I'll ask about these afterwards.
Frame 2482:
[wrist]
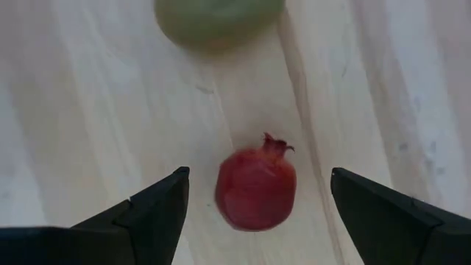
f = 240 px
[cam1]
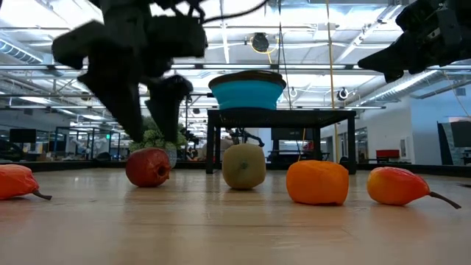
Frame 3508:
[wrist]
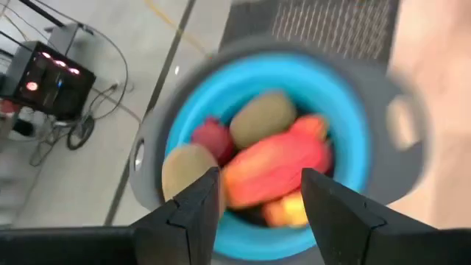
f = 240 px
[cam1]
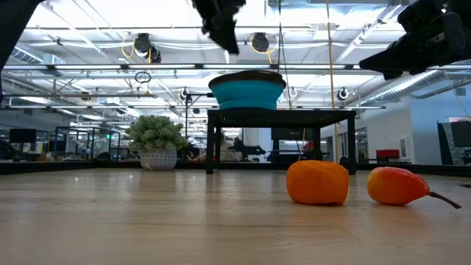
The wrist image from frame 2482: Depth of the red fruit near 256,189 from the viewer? 11.9cm, roughly.
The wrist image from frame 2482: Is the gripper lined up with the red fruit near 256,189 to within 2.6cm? Yes.
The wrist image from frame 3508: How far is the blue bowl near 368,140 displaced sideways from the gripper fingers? My estimate is 8.1cm to the right.
